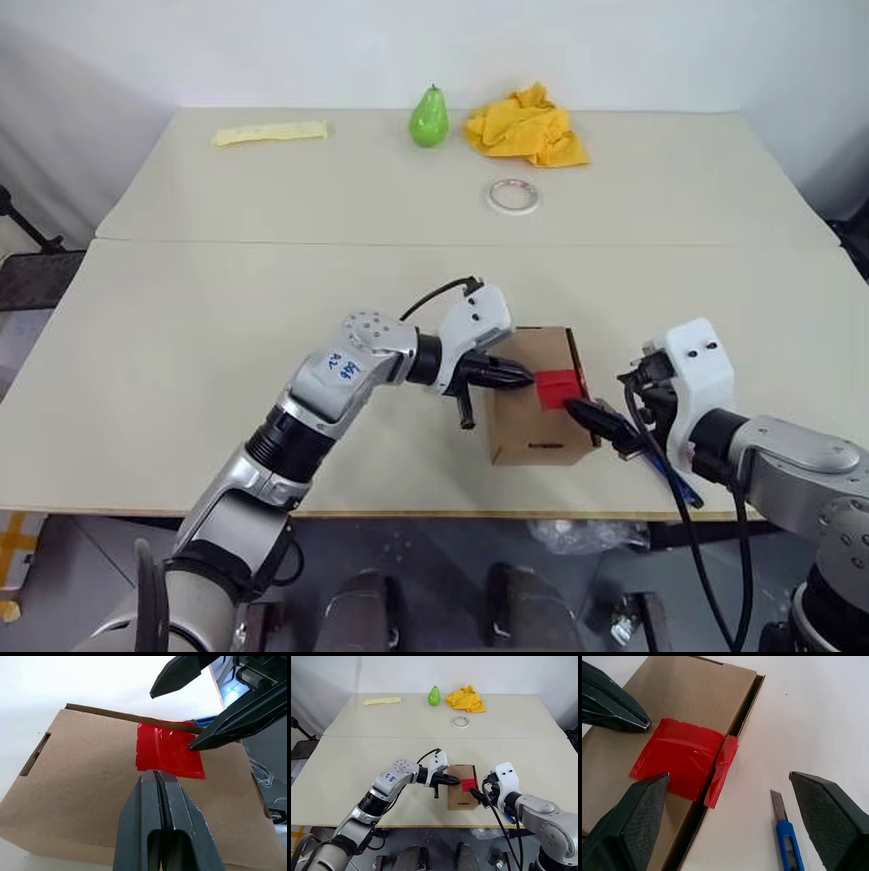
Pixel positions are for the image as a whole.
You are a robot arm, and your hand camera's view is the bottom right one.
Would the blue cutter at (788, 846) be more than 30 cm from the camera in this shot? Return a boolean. false
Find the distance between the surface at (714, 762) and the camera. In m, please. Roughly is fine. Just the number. 0.11
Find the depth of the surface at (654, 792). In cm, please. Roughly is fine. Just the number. 8
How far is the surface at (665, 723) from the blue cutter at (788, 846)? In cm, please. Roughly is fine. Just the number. 14
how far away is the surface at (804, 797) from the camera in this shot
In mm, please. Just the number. 88
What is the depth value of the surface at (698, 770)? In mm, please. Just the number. 103
